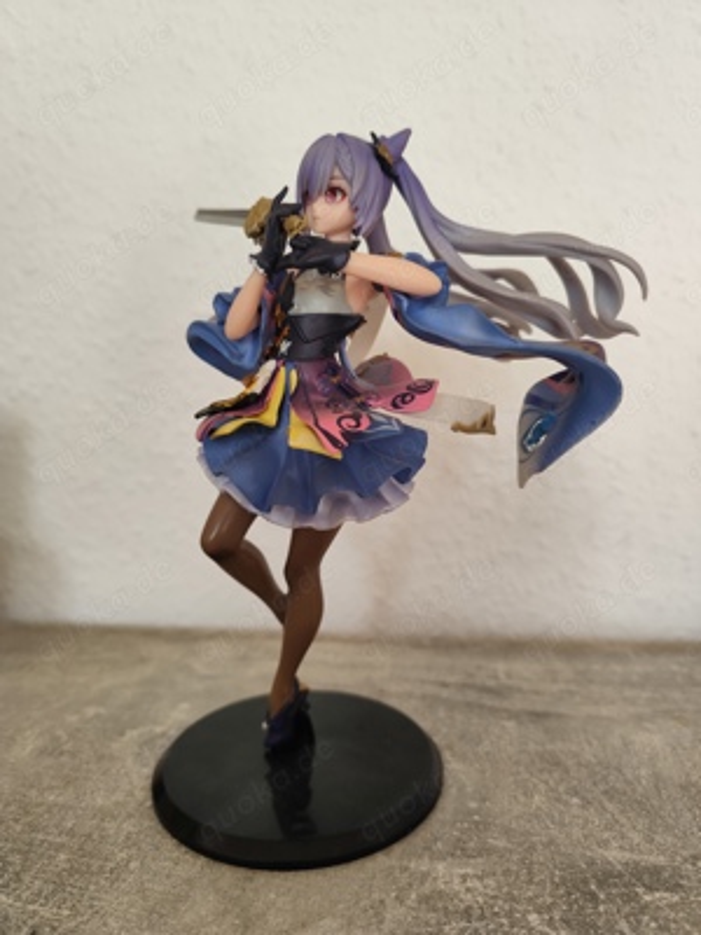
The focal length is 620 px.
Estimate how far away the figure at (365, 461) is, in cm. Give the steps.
Edge pixels: (304, 154), (301, 723)
Real size ≈ 22.4 cm
Size in pixels = sqrt((304 - 301)^2 + (723 - 154)^2) = 569 px
Distance = focal length * real size / size in pixels = 620 * 22.4 / 569 = 24.4 cm
